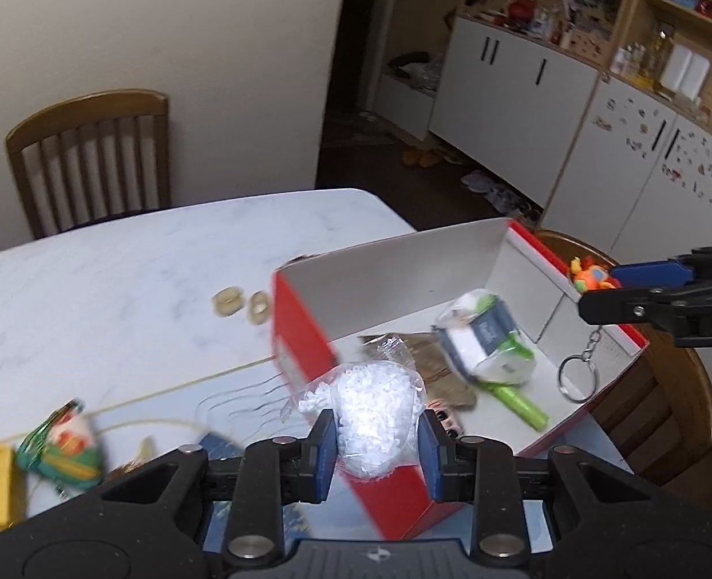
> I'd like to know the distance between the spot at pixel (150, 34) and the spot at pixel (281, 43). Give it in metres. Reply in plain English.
The estimated distance from the spot at pixel (281, 43) to the spot at pixel (150, 34) is 0.393 m.
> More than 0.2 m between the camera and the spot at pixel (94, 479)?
Yes.
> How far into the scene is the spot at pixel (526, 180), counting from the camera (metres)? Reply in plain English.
The z-distance from the camera to the spot at pixel (526, 180) is 2.105 m.
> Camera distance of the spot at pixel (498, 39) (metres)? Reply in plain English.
The z-distance from the camera to the spot at pixel (498, 39) is 1.969 m.
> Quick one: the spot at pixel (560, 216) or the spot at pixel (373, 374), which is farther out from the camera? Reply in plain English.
In terms of distance to the camera, between the spot at pixel (373, 374) and the spot at pixel (560, 216) the larger belongs to the spot at pixel (560, 216).
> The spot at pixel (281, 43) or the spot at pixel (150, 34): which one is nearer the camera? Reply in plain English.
Of the two, the spot at pixel (281, 43) and the spot at pixel (150, 34), the one nearest the camera is the spot at pixel (150, 34).
